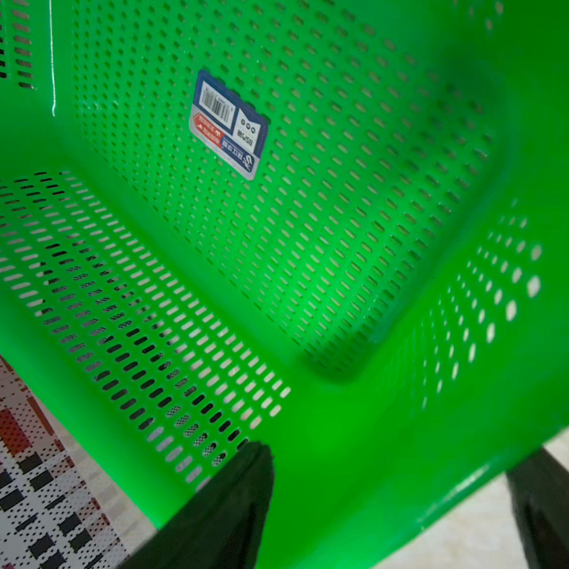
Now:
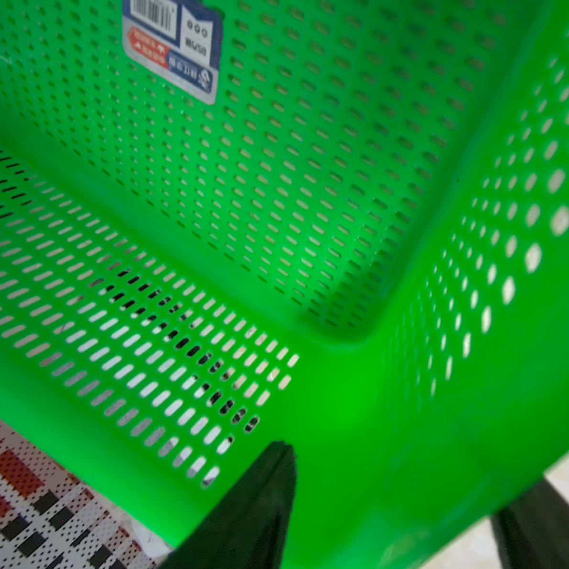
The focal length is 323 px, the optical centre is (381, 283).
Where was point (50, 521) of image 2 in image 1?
[30, 481]
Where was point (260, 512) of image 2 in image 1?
on the gripper
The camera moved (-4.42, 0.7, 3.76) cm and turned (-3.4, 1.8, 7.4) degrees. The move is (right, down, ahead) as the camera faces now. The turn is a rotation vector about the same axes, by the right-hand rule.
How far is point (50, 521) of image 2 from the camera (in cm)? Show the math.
In image 1: (30, 481)
Lens distortion: small, but non-square pixels can throw off triangulation
Estimated depth ≈ 46.9 cm
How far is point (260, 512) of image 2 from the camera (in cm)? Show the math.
In image 1: it moves with the camera, so can't triangulate
Estimated depth ≈ 7.0 cm
